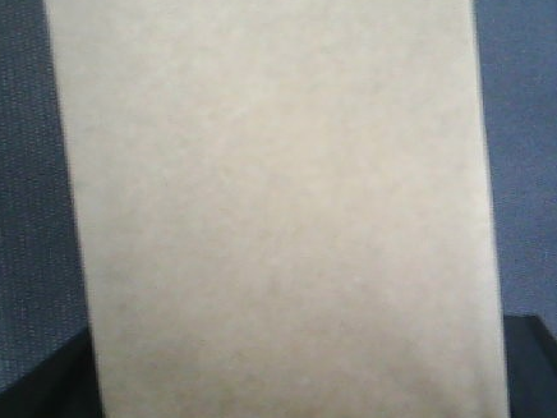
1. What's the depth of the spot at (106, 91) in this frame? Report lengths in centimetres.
7.7 centimetres
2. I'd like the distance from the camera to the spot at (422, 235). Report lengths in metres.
0.075 metres
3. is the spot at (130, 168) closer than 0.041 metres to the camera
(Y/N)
N
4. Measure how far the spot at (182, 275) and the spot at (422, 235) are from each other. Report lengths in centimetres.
2.9 centimetres
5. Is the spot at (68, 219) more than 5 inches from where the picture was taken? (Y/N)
Y
